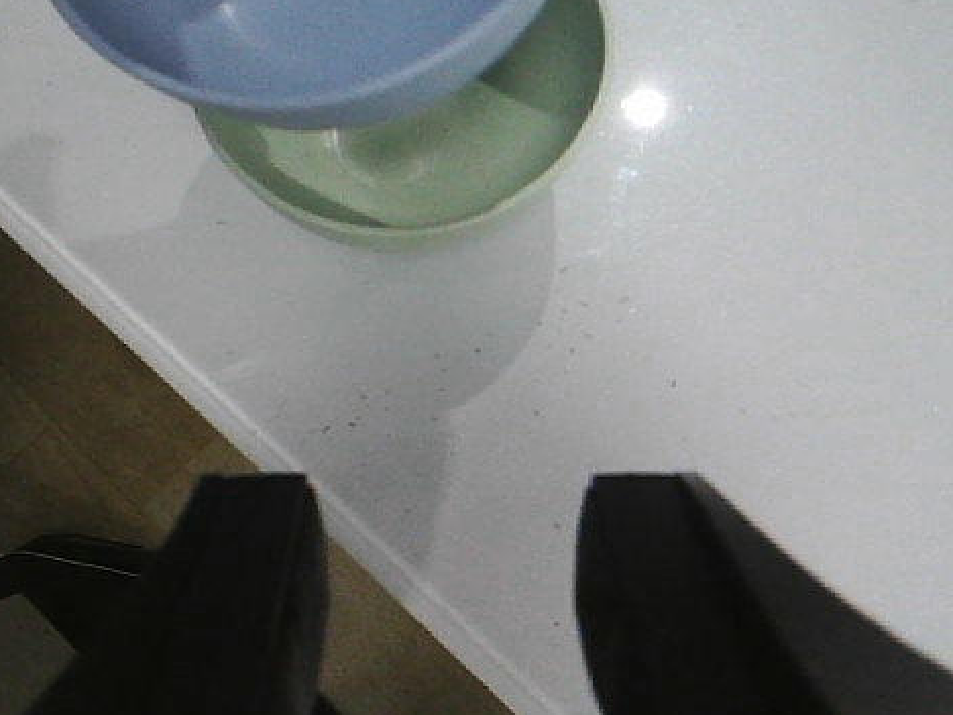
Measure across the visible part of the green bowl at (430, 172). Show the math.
Physical span: about 11.3 cm
Edges: (260, 196), (601, 62)
Span in pixels = sqrt((601 - 260)^2 + (196 - 62)^2) = 366 px
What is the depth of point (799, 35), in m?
0.387
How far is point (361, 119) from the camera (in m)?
0.249
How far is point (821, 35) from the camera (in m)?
0.387
